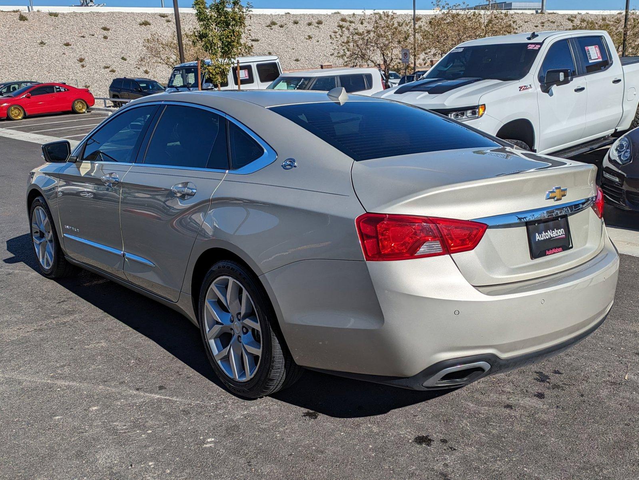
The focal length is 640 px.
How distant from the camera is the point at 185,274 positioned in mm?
3787

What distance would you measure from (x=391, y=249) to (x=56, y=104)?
31.0 meters

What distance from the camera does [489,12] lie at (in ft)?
187

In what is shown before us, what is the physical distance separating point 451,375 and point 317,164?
3.84ft

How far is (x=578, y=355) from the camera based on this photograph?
392 centimetres

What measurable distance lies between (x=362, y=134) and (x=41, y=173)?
335 centimetres

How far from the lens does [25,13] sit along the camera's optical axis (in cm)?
7045

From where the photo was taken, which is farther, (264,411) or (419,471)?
(264,411)

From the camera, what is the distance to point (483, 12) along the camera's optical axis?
5494 centimetres

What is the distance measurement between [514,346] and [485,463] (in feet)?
1.75

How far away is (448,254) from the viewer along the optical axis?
2709mm

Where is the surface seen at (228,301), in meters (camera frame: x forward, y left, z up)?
(3.49, 0.49, -0.33)

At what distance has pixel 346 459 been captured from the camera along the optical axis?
2918 millimetres

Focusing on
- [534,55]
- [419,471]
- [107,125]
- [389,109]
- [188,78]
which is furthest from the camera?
[188,78]

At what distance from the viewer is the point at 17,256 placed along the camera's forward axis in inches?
260

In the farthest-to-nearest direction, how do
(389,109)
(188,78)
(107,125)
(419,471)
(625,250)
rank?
(188,78) > (625,250) > (107,125) > (389,109) > (419,471)

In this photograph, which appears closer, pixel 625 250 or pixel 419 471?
pixel 419 471

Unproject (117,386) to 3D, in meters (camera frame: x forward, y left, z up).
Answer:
(3.69, 1.15, -0.84)

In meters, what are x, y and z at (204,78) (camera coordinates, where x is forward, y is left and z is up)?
(21.97, 3.90, 5.48)

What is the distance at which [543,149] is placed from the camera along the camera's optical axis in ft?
28.0

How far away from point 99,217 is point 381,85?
522 inches

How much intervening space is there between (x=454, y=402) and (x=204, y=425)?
131cm

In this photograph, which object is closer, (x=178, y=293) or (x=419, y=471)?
(x=419, y=471)
